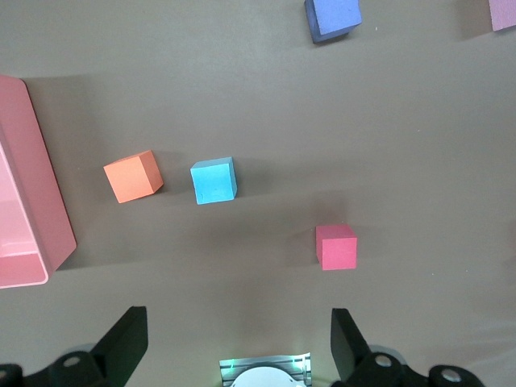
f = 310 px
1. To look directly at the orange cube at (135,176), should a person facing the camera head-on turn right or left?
Right.
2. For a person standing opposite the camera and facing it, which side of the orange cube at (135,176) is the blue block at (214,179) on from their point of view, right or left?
Left.
